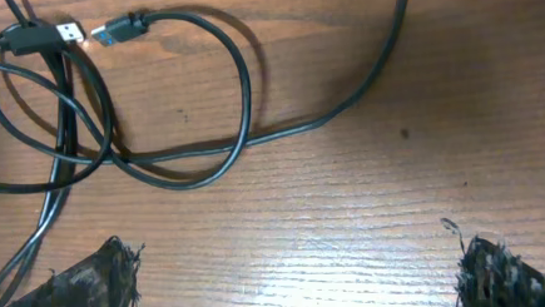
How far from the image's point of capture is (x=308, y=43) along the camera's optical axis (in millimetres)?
206

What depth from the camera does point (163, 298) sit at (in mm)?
227

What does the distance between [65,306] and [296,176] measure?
0.14 meters

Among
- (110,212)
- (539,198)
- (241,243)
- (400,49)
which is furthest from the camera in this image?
(110,212)

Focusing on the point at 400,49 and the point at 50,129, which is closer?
the point at 400,49

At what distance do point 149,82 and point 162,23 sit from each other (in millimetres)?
35

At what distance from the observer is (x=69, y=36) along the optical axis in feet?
0.82

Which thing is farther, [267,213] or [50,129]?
[50,129]

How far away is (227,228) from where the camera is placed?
0.22 metres

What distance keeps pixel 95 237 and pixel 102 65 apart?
102mm

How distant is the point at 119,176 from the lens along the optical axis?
240 mm

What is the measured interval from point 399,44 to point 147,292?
7.37 inches

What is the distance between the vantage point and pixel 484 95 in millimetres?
178

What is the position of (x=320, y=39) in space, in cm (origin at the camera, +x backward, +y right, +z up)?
(-20.4, 2.4, 5.8)

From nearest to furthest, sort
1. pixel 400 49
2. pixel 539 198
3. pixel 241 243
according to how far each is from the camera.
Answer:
pixel 539 198
pixel 400 49
pixel 241 243

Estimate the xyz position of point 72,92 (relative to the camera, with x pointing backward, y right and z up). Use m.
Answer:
(-0.253, -0.123, 0.038)

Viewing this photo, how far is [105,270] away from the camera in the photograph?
86 millimetres

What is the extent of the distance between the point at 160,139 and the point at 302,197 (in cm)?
8.8

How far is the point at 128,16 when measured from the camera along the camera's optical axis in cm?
23.5

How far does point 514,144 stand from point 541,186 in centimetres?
2.1

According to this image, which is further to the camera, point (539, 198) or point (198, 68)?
point (198, 68)

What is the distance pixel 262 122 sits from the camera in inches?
8.36

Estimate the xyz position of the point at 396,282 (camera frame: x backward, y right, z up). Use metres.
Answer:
(-0.188, 0.057, -0.059)
